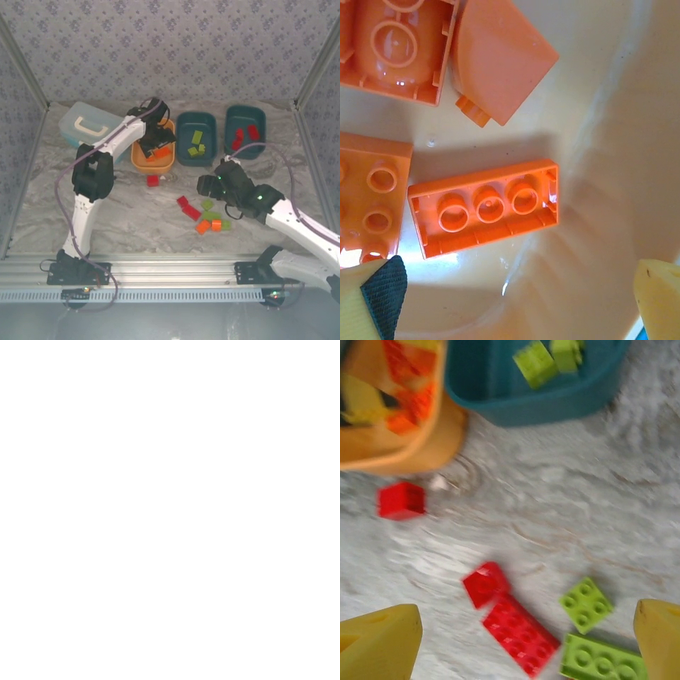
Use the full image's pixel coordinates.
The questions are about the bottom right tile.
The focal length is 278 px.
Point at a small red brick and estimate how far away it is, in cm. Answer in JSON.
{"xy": [485, 583], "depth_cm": 24.3}
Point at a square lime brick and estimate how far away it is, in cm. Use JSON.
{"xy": [586, 603], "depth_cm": 21.2}
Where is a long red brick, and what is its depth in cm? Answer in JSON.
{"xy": [519, 634], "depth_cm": 22.6}
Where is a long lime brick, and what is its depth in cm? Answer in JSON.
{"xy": [601, 660], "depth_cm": 20.7}
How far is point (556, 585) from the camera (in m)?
0.242
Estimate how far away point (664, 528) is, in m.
0.220
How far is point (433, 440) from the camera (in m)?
0.263
